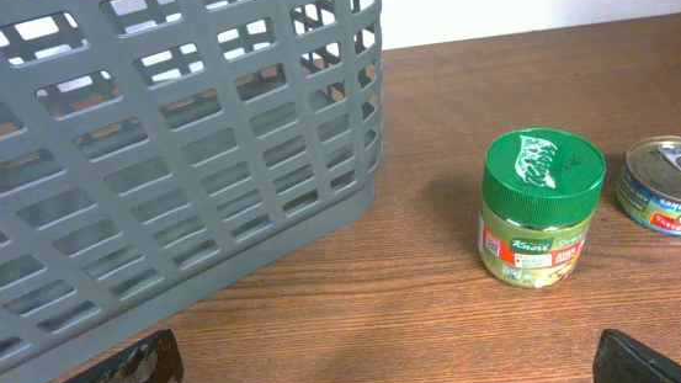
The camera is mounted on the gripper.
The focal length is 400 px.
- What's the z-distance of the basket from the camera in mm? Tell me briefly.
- I'd say 188 millimeters.
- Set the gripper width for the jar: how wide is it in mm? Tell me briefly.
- My estimate is 62 millimeters.
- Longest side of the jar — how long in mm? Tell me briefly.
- Roughly 101 millimeters.
